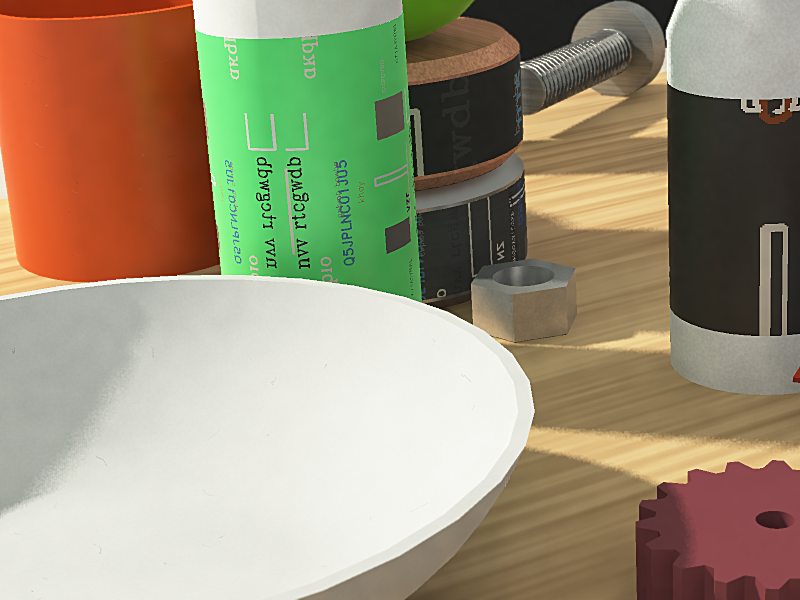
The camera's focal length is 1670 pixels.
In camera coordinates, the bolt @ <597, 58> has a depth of 0.66 meters.
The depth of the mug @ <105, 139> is 0.49 meters.
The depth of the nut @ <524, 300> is 0.44 meters.
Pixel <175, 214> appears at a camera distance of 0.51 meters.
